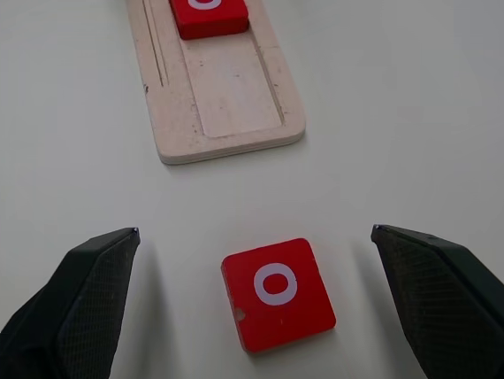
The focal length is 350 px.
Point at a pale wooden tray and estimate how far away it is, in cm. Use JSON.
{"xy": [222, 95], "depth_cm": 14.8}
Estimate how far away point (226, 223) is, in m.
0.136
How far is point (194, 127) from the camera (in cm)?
14.0
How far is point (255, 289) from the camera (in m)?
0.116
